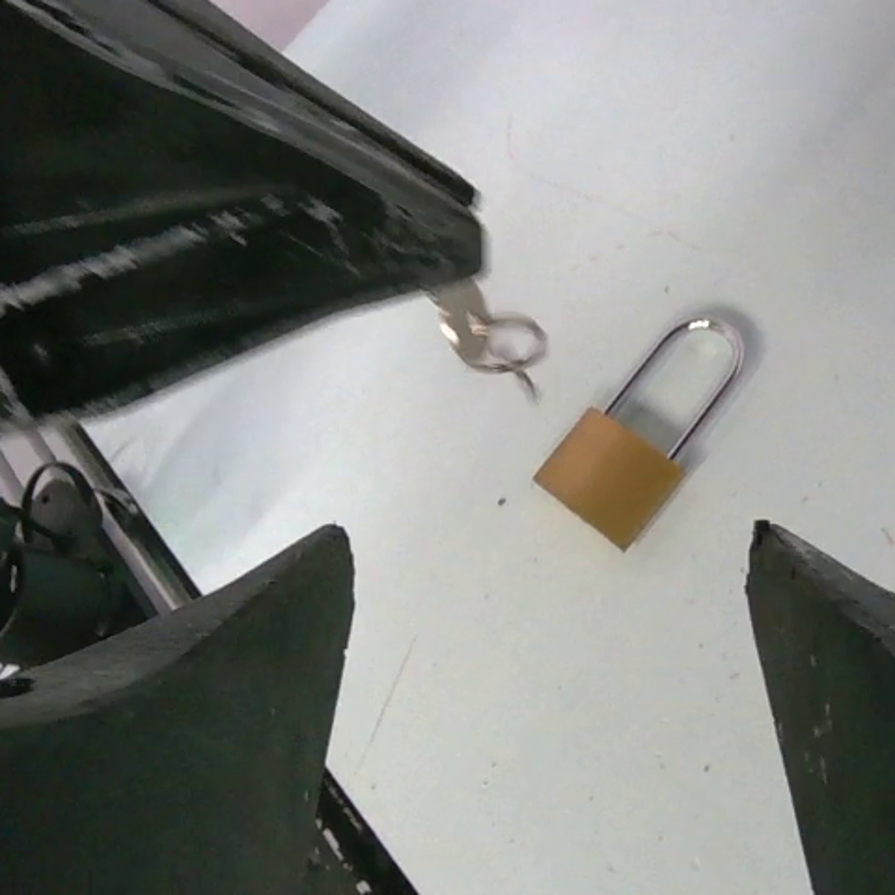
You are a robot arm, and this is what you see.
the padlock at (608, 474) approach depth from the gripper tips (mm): 140
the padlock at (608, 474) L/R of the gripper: right
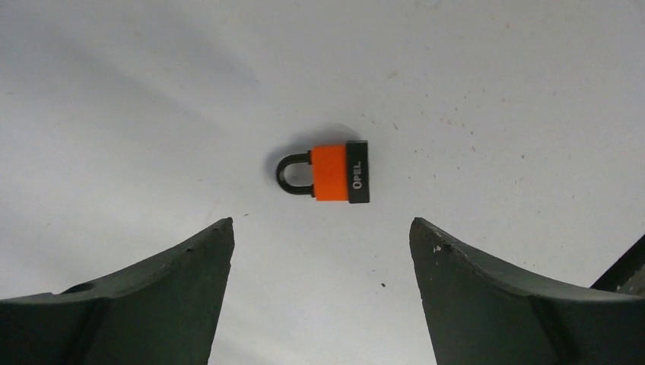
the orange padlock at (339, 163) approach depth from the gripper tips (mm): 83
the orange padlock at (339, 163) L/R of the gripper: right
